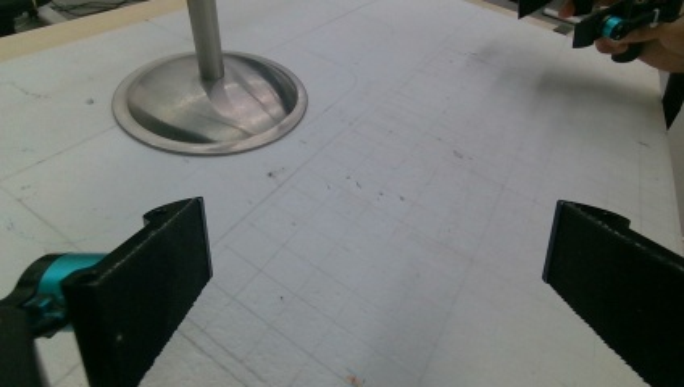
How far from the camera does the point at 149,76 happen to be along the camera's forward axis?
0.922 ft

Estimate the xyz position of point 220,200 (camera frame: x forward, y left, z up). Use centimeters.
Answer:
(21.2, 7.4, -0.4)

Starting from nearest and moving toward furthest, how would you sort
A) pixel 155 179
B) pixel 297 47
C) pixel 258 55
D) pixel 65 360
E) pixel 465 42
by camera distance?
pixel 65 360
pixel 155 179
pixel 258 55
pixel 297 47
pixel 465 42

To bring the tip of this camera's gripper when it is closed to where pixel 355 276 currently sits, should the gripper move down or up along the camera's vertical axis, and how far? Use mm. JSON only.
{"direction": "down", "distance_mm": 37}

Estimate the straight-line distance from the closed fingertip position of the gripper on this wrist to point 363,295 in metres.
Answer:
0.08

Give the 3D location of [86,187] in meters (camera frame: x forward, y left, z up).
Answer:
(0.204, 0.151, 0.003)

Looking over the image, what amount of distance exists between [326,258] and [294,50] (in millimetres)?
248

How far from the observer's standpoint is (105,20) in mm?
348

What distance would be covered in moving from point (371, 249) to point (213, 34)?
0.614ft

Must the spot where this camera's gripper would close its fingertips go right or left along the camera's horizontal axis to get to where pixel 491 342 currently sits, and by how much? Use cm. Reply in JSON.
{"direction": "right", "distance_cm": 6.5}

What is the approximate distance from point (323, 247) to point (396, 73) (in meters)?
0.23

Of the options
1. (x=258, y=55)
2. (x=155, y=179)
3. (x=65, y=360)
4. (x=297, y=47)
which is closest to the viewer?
(x=65, y=360)

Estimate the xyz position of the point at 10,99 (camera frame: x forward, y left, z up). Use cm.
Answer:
(24.8, 23.6, 6.7)

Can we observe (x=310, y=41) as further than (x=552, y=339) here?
Yes

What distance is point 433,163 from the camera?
0.27 m

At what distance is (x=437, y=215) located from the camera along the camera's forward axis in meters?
0.23

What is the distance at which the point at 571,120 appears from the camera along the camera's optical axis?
34.2 cm

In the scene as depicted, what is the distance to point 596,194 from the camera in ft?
0.88

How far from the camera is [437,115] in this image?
12.34 inches

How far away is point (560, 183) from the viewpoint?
27.1cm

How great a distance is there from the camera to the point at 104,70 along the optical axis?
28.8 cm

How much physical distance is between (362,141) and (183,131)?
0.425 ft

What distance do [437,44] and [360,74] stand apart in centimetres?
14.2

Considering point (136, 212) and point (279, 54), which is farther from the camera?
point (279, 54)

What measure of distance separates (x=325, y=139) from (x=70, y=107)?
0.19 m

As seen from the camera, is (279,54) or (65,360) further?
(279,54)

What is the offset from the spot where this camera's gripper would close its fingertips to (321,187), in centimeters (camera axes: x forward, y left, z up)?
(11.8, 2.3, 1.1)
